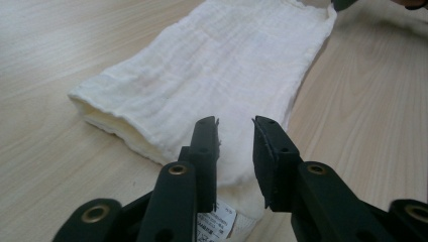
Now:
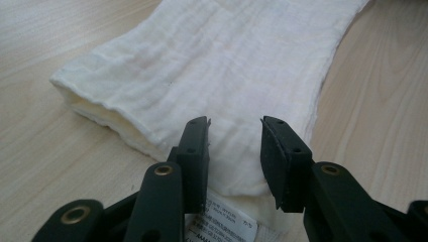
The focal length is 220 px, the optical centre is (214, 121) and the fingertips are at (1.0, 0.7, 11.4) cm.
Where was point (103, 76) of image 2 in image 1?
[112, 91]
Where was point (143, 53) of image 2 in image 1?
[145, 74]
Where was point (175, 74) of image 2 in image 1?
[171, 91]
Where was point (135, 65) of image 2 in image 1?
[138, 83]
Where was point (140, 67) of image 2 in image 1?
[142, 85]
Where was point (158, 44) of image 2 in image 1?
[158, 67]
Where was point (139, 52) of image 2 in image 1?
[142, 74]
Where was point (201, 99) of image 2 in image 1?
[192, 111]
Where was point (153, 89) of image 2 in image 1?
[153, 102]
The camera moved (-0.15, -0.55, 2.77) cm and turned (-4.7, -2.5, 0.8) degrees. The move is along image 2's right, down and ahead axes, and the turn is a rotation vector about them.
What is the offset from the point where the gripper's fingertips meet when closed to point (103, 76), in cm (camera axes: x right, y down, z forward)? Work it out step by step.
Match in image 1: (112, 91)
Lens distortion: small
With the camera's turn undone = (112, 91) rotated by (4.7, 2.5, -0.8) degrees = (122, 74)
Disparity in x = 122 - 103 = 19 px
Pixels from centre = 122 - 214 = -92 px
Depth = (focal length * move right - pixels from centre * move ahead) / disparity = (220 * (-0.15) - (-92) * 2.77) / 19 = (-33 - (-254.84)) / 19 = 221.84 / 19 = 11.7 cm
Right of the camera = (x - centre x) * depth / focal length = (103 - 214) * 11.7 / 220 = -5.9 cm
Down from the camera = (y - centre y) * depth / focal length = (76 - 121) * 11.7 / 220 = -2.4 cm
From the fingertips = (right, down, depth) - fingertips = (-5.9, -2.4, 11.7) - (1.0, 0.7, 11.4) = (-6.9, -3.1, 0.3) cm
Is that point where the fingertips would close? no
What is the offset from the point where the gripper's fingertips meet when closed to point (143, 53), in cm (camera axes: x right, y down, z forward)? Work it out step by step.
Match in image 1: (145, 74)
Lens distortion: small
With the camera's turn undone = (145, 74) rotated by (4.7, 2.5, -0.8) degrees = (153, 56)
Disparity in x = 153 - 143 = 10 px
Pixels from centre = 153 - 214 = -61 px
Depth = (focal length * move right - pixels from centre * move ahead) / disparity = (220 * (-0.15) - (-61) * 2.77) / 10 = (-33 - (-168.97)) / 10 = 135.97 / 10 = 13.6 cm
Right of the camera = (x - centre x) * depth / focal length = (143 - 214) * 13.6 / 220 = -4.4 cm
Down from the camera = (y - centre y) * depth / focal length = (53 - 121) * 13.6 / 220 = -4.2 cm
From the fingertips = (right, down, depth) - fingertips = (-4.4, -4.2, 13.6) - (1.0, 0.7, 11.4) = (-5.4, -4.9, 2.2) cm
Is that point where the fingertips would close? no
